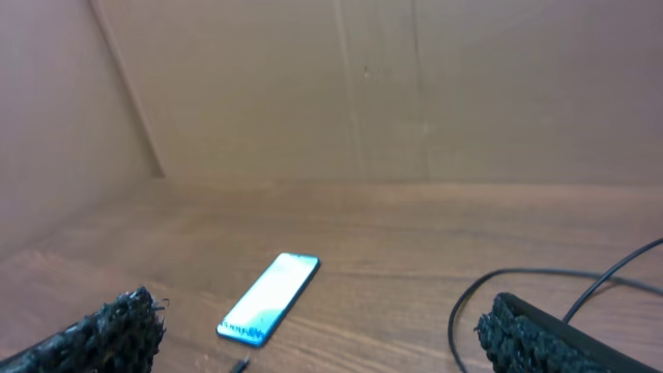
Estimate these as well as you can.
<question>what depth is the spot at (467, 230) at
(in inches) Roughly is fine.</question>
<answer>approx. 20 in</answer>
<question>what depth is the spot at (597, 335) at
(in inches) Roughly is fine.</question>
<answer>approx. 13 in</answer>
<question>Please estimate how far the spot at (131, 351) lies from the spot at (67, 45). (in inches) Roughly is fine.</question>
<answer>approx. 42 in</answer>
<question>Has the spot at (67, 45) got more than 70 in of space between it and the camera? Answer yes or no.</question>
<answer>no</answer>
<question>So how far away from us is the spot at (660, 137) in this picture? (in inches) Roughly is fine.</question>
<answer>approx. 19 in</answer>
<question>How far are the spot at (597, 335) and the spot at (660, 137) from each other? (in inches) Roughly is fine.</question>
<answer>approx. 13 in</answer>
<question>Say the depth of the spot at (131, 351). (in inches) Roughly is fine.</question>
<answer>approx. 3 in</answer>
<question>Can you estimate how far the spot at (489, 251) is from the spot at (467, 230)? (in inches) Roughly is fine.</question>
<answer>approx. 2 in</answer>
